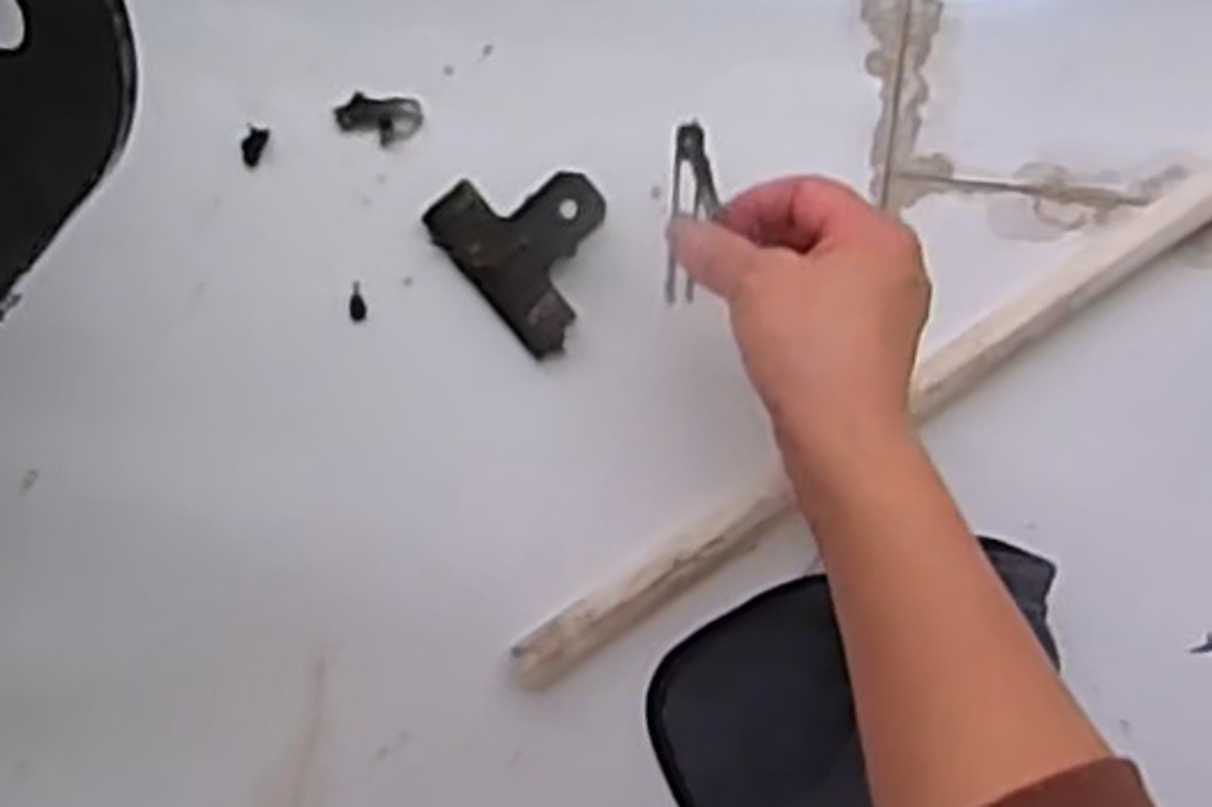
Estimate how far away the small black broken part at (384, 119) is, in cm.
60.4
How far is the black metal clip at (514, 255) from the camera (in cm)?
60.1
